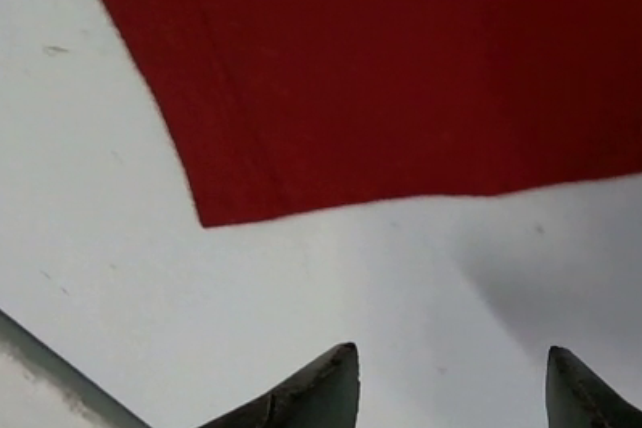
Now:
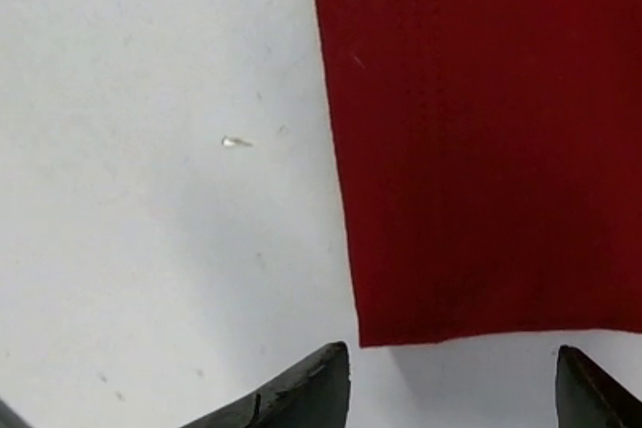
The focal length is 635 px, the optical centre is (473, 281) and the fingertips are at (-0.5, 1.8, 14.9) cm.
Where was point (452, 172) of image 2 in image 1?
[228, 52]
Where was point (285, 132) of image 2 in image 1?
[88, 32]
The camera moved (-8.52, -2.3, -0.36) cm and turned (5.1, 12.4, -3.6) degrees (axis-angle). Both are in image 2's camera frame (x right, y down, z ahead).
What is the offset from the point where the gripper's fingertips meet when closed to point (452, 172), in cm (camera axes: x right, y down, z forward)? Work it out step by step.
In image 1: (228, 52)
Lens distortion: small
With the camera's turn undone = (228, 52) rotated by (-5.1, -12.4, 3.6) degrees = (79, 72)
Shift in x = 79 - 452 = -373 px
Pixels from centre = 79 - 473 = -394 px
Depth = (focal length · move right - pixels from centre · move ahead) / shift = (635 · (-8.52) - (-394) · (-0.36)) / (-373) = (-5410.2 - 141.84) / (-373) = -5552.04 / (-373) = 14.9 cm
Right of the camera = (x - centre x) · depth / focal length = (452 - 473) · 14.9 / 635 = -0.5 cm
Down from the camera = (y - centre y) · depth / focal length = (172 - 281) · 14.9 / 635 = -2.6 cm
From the fingertips = (right, down, depth) - fingertips = (-0.5, -2.6, 14.9) - (-0.5, 1.8, 14.9) = (0.0, -4.4, 0.0) cm
Between the fingers? no
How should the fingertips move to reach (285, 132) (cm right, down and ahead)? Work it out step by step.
In image 1: (88, 32)
Lens distortion: small
With the camera's turn undone = (88, 32) rotated by (-5.1, -12.4, 3.6) degrees = (-94, 28)
Shift in x = -94 - 285 = -379 px
Pixels from centre = -94 - 473 = -567 px
Depth = (focal length · move right - pixels from centre · move ahead) / shift = (635 · (-8.52) - (-567) · (-0.36)) / (-379) = (-5410.2 - 204.12) / (-379) = -5614.32 / (-379) = 14.8 cm
Right of the camera = (x - centre x) · depth / focal length = (285 - 473) · 14.8 / 635 = -4.4 cm
Down from the camera = (y - centre y) · depth / focal length = (132 - 281) · 14.8 / 635 = -3.5 cm
From the fingertips = (right, down, depth) - fingertips = (-4.4, -3.5, 14.8) - (-0.5, 1.8, 14.9) = (-3.9, -5.3, -0.1) cm
Between the fingers? no
